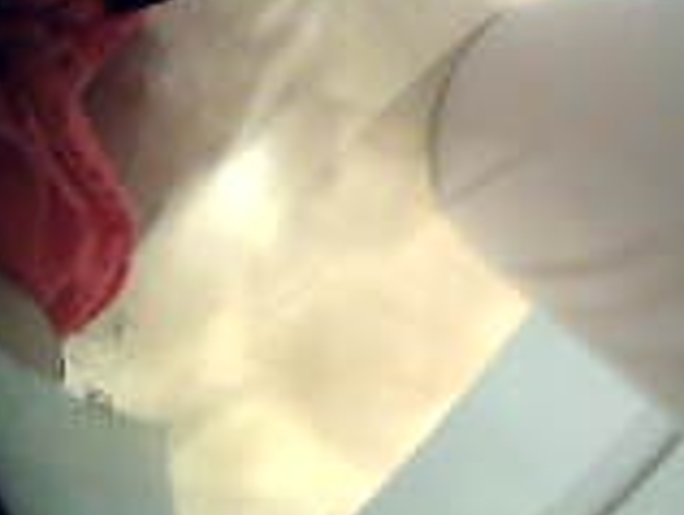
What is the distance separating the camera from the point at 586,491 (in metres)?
0.421

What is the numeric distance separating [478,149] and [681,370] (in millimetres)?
95

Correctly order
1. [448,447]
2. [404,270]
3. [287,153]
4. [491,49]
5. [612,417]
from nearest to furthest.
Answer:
[491,49] < [287,153] < [404,270] < [612,417] < [448,447]

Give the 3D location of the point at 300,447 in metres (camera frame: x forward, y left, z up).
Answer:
(0.236, 0.041, -0.135)

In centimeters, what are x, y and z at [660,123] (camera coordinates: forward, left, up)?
(4.1, -6.2, 2.9)

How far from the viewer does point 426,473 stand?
742 millimetres

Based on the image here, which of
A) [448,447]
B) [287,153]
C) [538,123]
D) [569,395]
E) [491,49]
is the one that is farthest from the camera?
[448,447]

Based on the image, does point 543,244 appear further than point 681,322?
Yes

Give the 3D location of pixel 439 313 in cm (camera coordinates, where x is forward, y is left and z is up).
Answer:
(20.4, -5.9, -3.7)

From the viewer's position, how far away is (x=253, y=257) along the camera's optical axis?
0.159 metres

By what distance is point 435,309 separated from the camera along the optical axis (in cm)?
20.1

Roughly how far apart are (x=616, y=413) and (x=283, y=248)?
0.632m

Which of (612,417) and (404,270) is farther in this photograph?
(612,417)

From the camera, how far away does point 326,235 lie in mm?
161

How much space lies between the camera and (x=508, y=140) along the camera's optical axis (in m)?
0.088

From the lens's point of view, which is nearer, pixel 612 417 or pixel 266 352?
pixel 266 352

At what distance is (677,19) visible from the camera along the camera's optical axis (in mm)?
36

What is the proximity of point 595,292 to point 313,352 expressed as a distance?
15.8cm

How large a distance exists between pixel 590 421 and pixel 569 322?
1.965 ft

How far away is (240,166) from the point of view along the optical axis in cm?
13.9

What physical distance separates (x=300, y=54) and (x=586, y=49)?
0.103 meters

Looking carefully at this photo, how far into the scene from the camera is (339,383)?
0.696 feet

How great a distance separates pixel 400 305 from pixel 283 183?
9.5 centimetres
